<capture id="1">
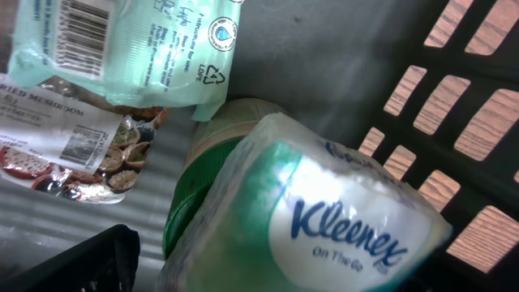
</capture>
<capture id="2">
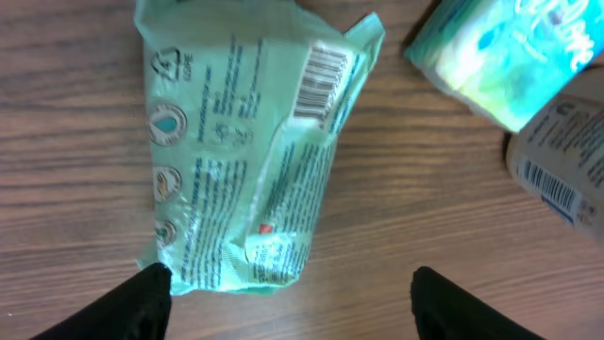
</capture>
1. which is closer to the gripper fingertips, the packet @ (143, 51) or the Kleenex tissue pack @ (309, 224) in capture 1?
The Kleenex tissue pack
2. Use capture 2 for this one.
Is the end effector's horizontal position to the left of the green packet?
No
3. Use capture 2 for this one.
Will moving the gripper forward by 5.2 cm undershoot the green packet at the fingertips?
No
